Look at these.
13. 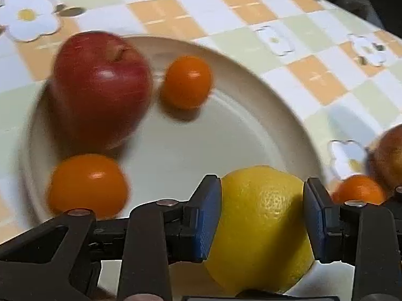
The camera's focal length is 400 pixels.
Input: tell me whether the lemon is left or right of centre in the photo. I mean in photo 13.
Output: right
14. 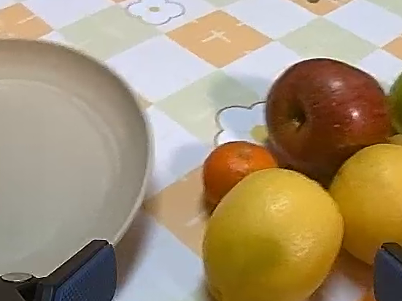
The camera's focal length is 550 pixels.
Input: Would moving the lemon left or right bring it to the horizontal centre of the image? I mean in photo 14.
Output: left
